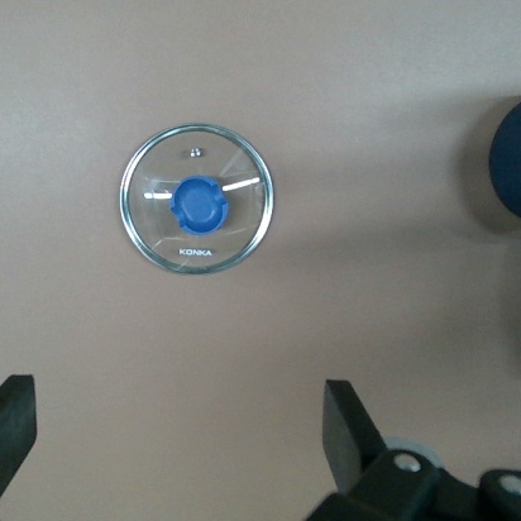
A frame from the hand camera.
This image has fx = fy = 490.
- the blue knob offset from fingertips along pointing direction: 34.4 centimetres
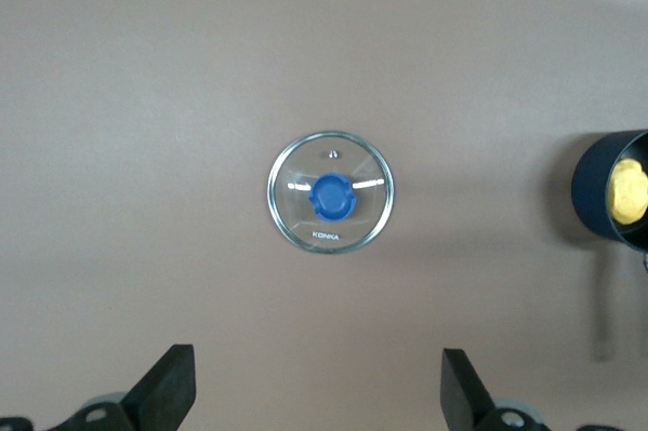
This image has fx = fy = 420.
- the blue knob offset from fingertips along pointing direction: 36.7 centimetres
